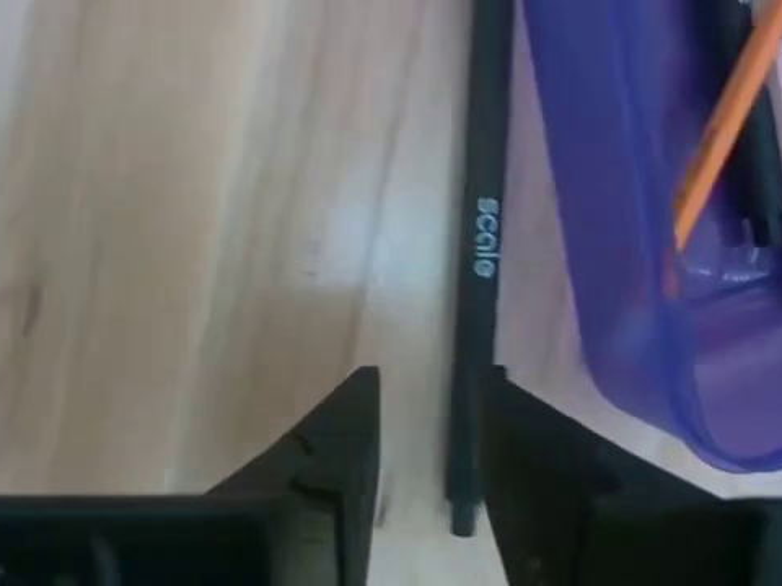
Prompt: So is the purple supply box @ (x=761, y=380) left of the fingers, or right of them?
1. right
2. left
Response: 1. right

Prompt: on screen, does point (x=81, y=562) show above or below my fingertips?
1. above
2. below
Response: 2. below

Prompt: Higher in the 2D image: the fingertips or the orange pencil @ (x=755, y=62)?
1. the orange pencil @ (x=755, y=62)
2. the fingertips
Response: 1. the orange pencil @ (x=755, y=62)

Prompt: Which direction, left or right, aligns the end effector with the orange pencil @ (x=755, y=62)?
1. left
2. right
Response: 2. right

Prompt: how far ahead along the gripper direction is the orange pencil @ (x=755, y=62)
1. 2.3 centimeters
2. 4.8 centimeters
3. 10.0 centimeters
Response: 2. 4.8 centimeters

